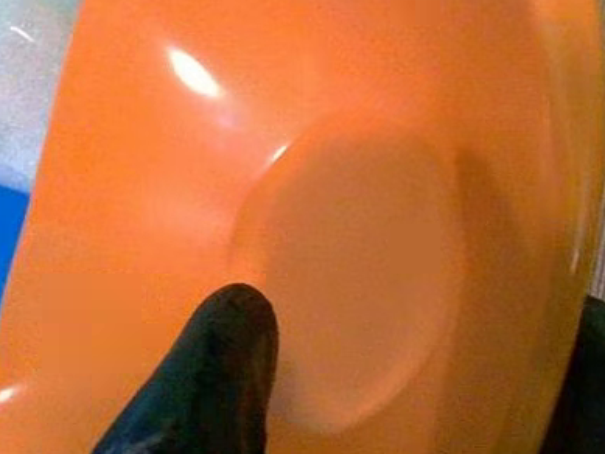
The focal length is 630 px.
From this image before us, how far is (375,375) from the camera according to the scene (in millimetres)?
141

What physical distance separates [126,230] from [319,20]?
0.306 ft

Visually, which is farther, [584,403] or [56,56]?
[56,56]

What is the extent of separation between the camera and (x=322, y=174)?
0.570 feet

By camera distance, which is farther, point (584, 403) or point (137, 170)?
point (137, 170)

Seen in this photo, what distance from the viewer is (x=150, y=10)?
0.185 meters

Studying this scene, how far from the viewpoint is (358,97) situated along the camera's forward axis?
0.539 feet

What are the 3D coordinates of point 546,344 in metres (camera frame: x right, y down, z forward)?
(0.029, 0.014, 0.072)

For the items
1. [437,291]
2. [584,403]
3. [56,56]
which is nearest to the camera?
[584,403]

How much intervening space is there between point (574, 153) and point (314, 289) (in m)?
0.087

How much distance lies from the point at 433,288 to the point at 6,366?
0.141 metres

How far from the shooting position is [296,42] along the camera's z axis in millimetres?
170

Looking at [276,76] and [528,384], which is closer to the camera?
[528,384]

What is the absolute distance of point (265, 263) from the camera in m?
0.184

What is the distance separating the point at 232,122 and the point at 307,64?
3.2 centimetres

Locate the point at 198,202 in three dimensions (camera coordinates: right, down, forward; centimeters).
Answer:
(-3.3, -0.8, 20.1)

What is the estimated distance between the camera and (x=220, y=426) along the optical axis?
0.070 metres

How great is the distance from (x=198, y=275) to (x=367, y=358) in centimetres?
7.6

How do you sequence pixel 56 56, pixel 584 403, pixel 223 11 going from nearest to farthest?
pixel 584 403
pixel 223 11
pixel 56 56

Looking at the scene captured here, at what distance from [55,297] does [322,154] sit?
0.326 ft

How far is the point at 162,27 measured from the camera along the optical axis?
18.7 cm

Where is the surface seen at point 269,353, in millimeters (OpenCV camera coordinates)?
(-5, 18, 92)

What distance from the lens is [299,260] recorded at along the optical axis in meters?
0.173
